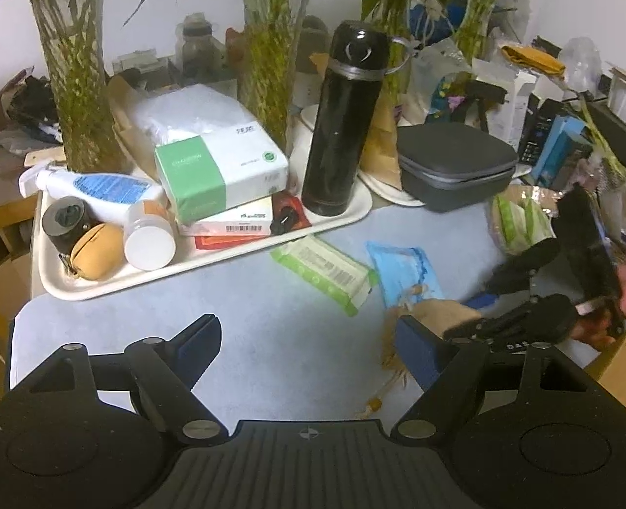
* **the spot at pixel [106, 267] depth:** 32.6 cm
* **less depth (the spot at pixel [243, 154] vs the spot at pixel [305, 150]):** the spot at pixel [243, 154]
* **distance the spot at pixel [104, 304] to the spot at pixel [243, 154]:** 21.7 cm
